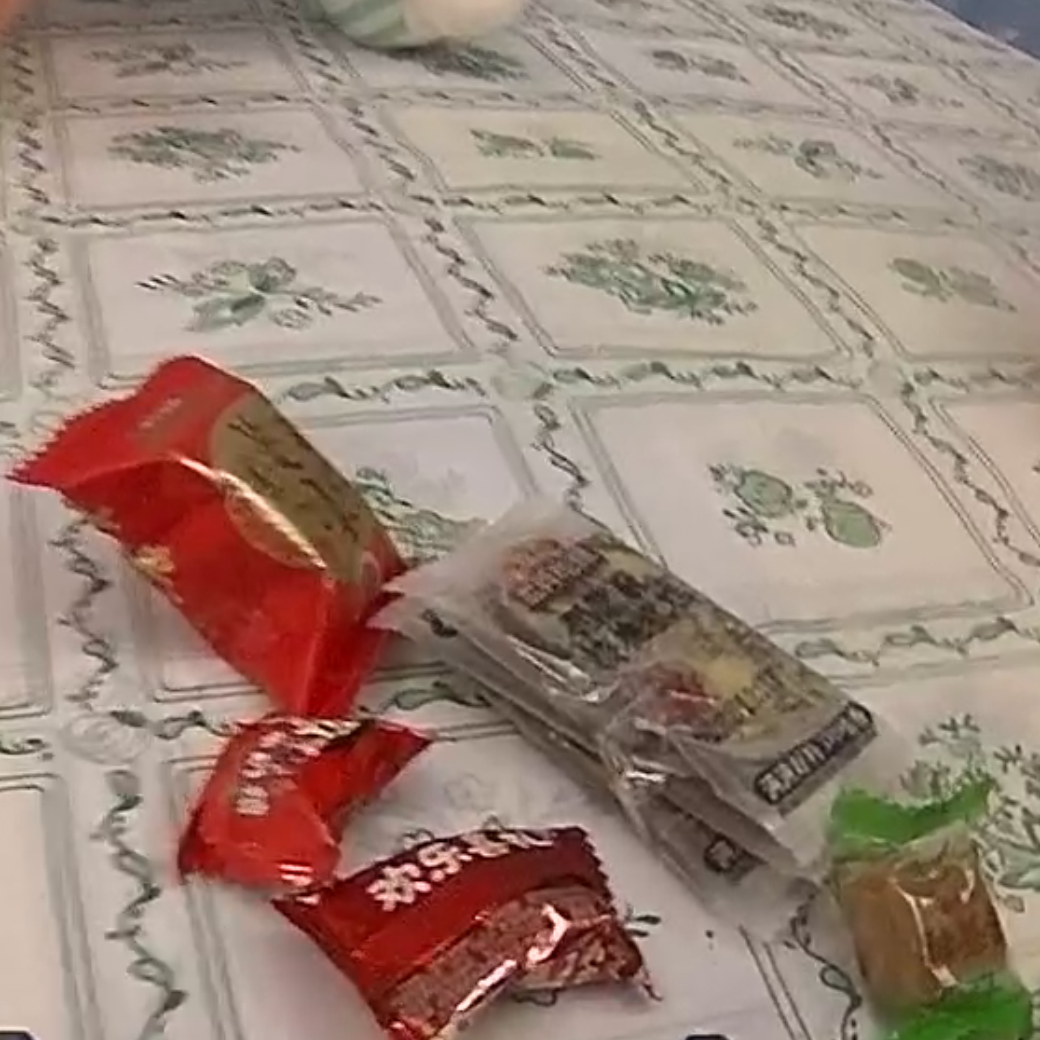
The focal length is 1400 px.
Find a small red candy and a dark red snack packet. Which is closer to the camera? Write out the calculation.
Small red candy: pixel (273, 807), depth ≈ 19.6 cm
Dark red snack packet: pixel (273, 554), depth ≈ 21.7 cm
Compare the depths: 19.6 < 21.7
Closer: small red candy
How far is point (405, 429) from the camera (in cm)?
28.4
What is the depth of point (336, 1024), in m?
0.188
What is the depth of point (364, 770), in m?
0.204
